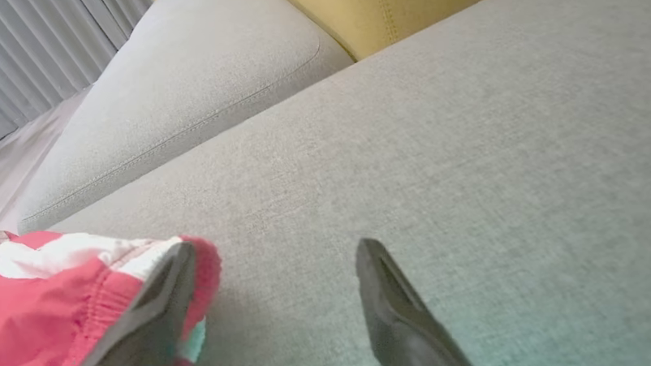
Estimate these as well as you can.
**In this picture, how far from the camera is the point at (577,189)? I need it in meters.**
I'd say 0.155 meters.

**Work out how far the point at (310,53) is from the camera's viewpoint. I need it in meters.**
About 0.545 meters.

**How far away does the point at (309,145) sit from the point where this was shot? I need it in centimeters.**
About 25.0 centimeters.

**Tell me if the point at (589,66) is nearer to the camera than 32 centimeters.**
Yes

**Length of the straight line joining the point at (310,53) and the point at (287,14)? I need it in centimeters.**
Just about 20.5 centimeters.

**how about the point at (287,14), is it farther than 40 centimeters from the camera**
Yes

